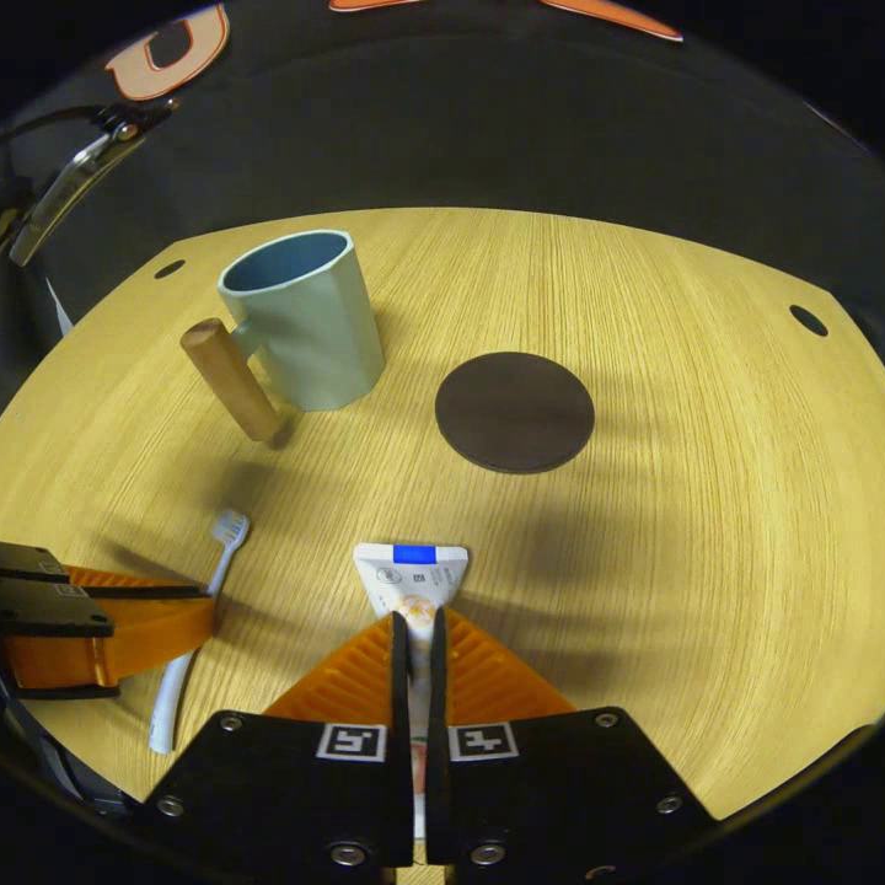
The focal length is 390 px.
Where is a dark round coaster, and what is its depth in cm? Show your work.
Location: (515, 409)
Edge pixels: (435, 412), (593, 412)
Span in the image = 593 - 435 = 158 px
Physical span ≈ 8.8 cm
Distance = focal length * physical span / span in the image = 390 * 8.8 / 158 = 21.7 cm
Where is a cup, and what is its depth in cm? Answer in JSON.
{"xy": [307, 299], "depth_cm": 16.0}
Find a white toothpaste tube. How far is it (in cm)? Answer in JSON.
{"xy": [412, 573], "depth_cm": 15.4}
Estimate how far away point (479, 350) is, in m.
0.24
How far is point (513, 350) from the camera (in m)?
0.24
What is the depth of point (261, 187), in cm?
40.4
